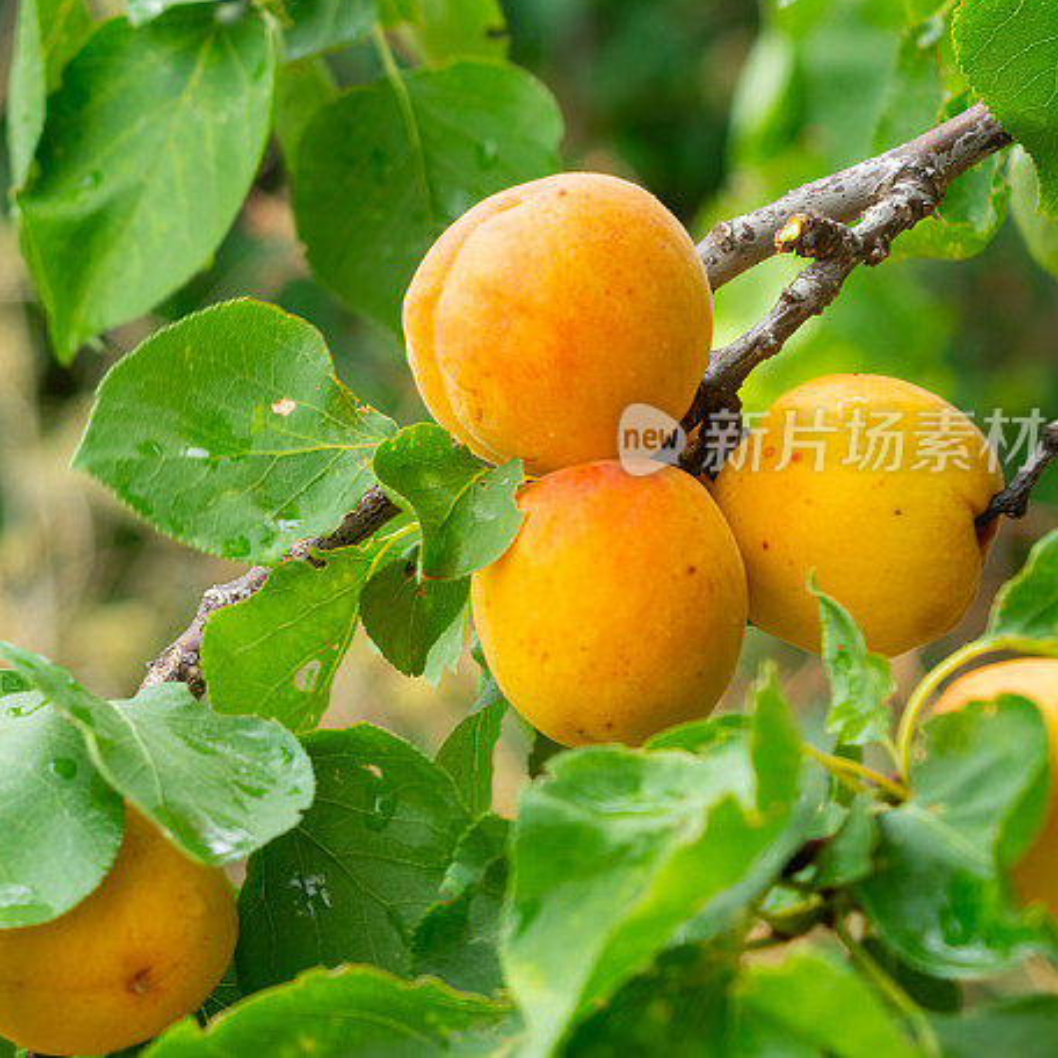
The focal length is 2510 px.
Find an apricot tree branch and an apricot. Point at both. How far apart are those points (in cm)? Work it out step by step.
Apricot tree branch: pixel (831, 254), depth ≈ 38.3 cm
Apricot: pixel (558, 319), depth ≈ 36.7 cm
Offset in the image plane ≈ 4.5 cm
Depth offset = 38.3 - 36.7 = 1.6 cm
Total distance = √(offset in the image plane² + depth offset²) = √(4.5² + 1.6²) = 4.8 cm
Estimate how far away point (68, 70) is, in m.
0.523
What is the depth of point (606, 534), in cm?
35.8
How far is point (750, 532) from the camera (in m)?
0.381
